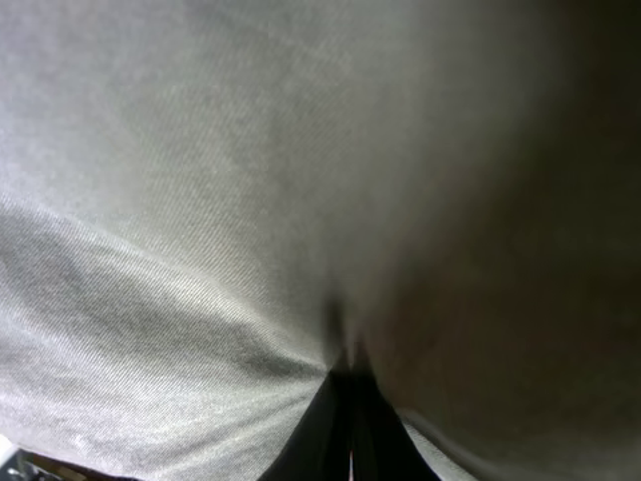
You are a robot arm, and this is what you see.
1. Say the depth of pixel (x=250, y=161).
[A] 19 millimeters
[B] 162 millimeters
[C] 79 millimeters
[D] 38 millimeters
[C]
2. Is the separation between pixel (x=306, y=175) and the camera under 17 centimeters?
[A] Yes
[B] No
[A]
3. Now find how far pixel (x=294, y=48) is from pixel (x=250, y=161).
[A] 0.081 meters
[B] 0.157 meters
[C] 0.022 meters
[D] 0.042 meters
[C]
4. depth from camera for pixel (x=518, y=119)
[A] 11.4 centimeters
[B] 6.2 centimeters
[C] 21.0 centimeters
[B]
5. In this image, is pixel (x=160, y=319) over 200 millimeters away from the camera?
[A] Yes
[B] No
[B]
